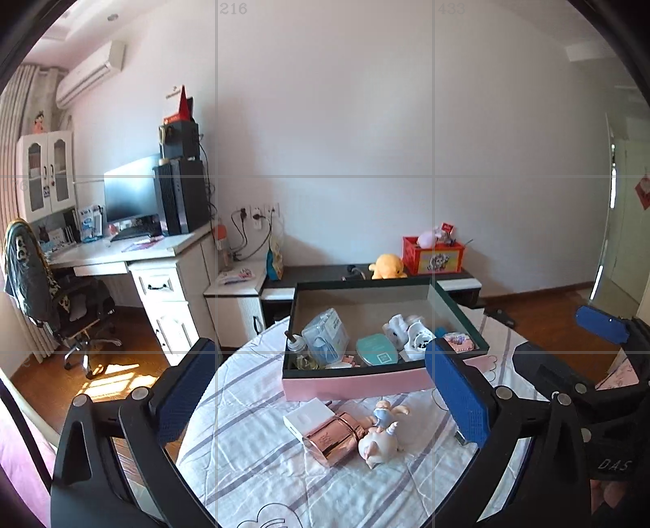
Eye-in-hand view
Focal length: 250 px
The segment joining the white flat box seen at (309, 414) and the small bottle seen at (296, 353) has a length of 8.3 cm.
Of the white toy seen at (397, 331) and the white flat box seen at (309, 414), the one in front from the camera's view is the white flat box.
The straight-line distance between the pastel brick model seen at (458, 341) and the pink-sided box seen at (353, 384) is 17.6 cm.
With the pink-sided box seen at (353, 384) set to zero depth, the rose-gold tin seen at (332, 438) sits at -7.7 cm.
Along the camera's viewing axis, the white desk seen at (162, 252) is 91.9 cm out.
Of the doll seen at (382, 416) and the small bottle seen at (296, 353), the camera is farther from the small bottle.
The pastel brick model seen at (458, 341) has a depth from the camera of 32.4 cm.
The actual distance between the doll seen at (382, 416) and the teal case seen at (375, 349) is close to 11.0 cm.
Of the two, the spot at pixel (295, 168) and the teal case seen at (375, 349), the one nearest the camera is the teal case seen at (375, 349).
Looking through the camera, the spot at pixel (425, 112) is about 118.3 cm away.
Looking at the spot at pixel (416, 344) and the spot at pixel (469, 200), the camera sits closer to the spot at pixel (416, 344).
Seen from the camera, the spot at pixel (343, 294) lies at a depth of 49.5 cm.
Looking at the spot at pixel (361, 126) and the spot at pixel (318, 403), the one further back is the spot at pixel (361, 126).
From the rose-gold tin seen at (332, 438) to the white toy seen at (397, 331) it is 19.7 cm.
